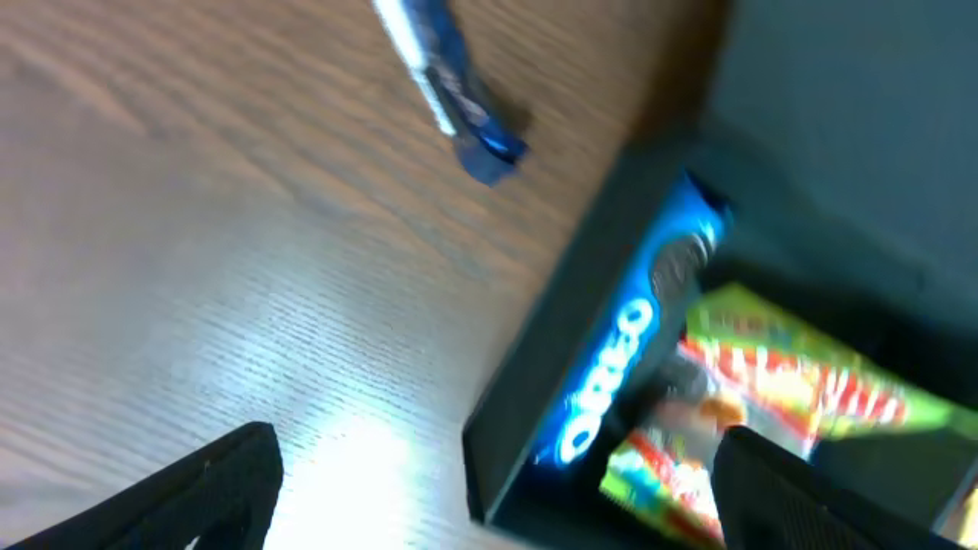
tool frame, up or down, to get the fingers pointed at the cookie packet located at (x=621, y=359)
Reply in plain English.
Go down.
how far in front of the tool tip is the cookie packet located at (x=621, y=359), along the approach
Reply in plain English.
I'd say 4.6 inches.
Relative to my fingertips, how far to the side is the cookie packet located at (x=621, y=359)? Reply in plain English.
It's 2.3 inches to the right.
